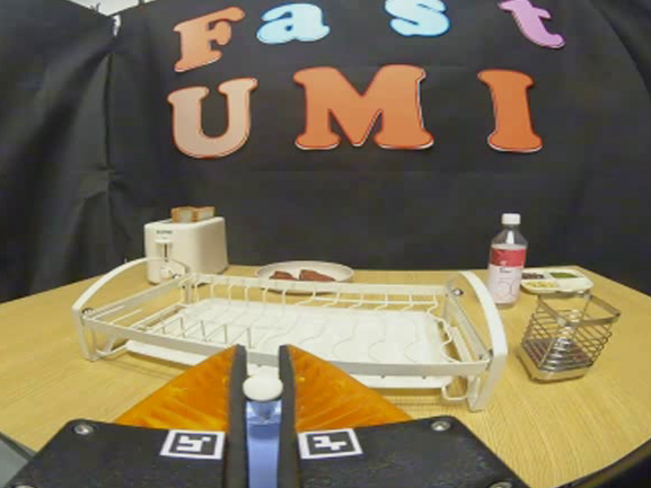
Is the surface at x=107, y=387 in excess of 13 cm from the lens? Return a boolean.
True
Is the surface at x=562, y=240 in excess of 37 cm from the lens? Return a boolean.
True
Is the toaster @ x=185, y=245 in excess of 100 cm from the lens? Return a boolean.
False
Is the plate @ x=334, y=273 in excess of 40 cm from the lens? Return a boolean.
True
